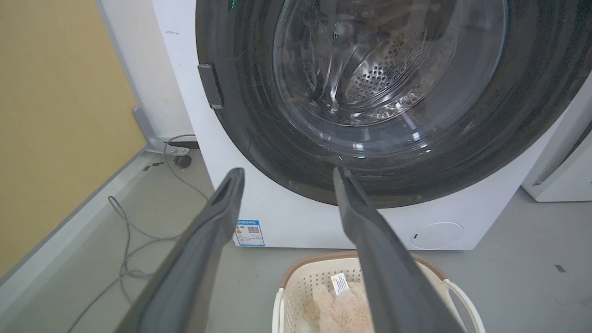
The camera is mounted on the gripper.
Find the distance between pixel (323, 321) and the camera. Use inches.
about 15.5 inches
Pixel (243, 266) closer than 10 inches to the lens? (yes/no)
no
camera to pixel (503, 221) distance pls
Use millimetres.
about 627 millimetres
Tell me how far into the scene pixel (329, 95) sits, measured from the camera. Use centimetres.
about 39.2 centimetres
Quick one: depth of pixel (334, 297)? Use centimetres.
about 40.2 centimetres
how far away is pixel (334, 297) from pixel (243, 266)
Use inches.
about 10.8 inches
